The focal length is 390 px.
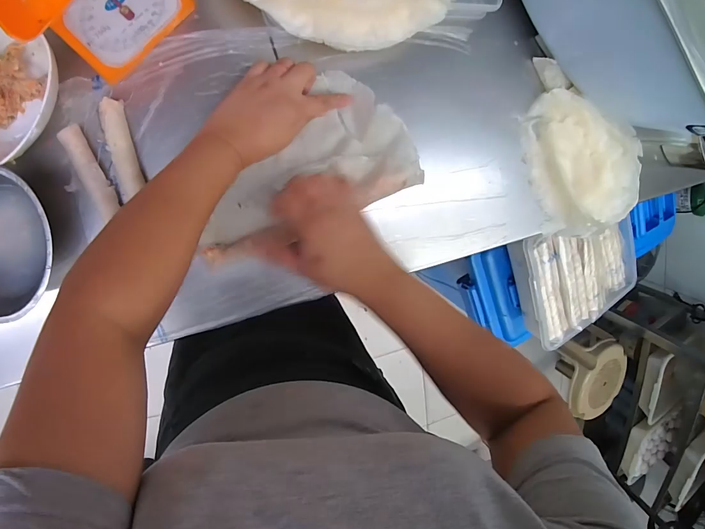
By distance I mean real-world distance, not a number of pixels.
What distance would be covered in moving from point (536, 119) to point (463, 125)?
121mm

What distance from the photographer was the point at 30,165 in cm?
30.7

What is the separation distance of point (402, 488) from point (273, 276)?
0.298 meters

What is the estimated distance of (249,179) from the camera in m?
0.407

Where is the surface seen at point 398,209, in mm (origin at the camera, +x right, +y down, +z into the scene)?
(54, -63, 445)

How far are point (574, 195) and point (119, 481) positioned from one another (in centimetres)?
58.4

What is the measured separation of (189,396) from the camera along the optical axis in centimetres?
37.8

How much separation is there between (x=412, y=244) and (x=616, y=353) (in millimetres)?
1259

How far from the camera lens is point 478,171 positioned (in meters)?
0.476

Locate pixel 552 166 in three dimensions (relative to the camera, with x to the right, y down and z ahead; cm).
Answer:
(27.9, -13.6, 47.8)

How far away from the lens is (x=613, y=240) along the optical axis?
2.547 ft

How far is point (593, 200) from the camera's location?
1.690ft

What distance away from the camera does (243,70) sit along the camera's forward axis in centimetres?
37.3

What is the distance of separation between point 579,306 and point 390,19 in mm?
685

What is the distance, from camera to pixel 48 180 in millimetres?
326

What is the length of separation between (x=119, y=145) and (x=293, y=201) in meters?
0.187

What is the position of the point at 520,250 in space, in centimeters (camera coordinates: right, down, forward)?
(32.9, -3.2, 71.7)

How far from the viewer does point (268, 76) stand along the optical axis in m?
0.350
